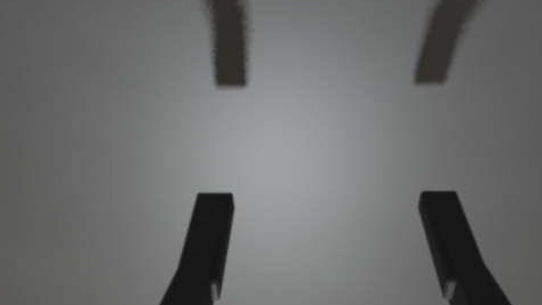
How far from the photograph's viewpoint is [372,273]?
0.639 feet

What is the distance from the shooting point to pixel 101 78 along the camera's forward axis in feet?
0.498

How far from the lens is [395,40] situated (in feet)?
0.459

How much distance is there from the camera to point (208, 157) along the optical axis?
0.545ft

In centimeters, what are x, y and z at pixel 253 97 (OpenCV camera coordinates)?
(-0.6, -1.8, 15.3)

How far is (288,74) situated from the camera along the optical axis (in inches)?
5.82

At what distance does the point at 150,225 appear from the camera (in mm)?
185

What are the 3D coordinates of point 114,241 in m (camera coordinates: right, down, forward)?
(-0.061, 0.035, 0.190)

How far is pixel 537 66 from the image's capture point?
0.142 metres

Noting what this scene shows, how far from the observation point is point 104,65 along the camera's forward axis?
149 mm

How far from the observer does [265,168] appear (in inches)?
6.61
